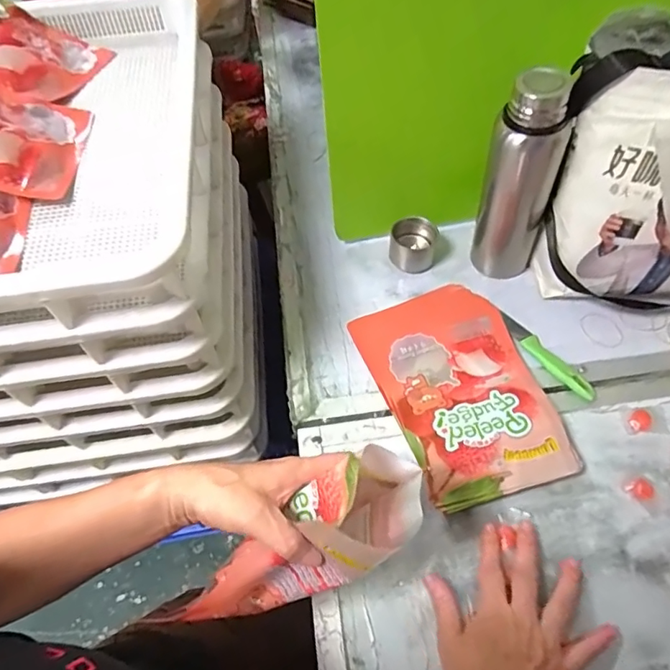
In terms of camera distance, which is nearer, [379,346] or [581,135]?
[581,135]

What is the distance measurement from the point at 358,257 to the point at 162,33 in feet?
1.272

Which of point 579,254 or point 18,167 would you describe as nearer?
point 18,167

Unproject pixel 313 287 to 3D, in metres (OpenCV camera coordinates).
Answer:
(-0.030, -0.065, 0.710)

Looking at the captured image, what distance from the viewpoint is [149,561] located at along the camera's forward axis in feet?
3.668

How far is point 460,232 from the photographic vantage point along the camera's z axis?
73.4 centimetres

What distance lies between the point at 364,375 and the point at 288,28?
863 mm

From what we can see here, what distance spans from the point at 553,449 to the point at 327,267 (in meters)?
0.372

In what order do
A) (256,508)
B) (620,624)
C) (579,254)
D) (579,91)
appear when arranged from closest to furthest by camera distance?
1. (256,508)
2. (620,624)
3. (579,91)
4. (579,254)

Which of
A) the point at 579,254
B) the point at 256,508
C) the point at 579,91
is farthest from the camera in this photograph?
the point at 579,254

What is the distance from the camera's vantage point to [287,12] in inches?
43.98

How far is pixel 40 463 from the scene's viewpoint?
64.3 cm

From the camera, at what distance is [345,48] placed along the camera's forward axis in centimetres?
57.7

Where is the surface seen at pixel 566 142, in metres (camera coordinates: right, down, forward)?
(0.233, -0.193, 0.519)

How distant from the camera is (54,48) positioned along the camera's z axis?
0.623 metres

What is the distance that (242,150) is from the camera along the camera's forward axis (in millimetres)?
1012

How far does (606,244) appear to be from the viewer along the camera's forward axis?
57.4cm

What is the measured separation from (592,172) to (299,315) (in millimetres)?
380

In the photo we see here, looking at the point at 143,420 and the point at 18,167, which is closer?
the point at 18,167

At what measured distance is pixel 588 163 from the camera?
53.8 centimetres

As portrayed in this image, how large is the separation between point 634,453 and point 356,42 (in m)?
0.539

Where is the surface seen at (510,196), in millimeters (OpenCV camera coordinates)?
(203, -160, 596)

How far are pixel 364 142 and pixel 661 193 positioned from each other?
1.138ft
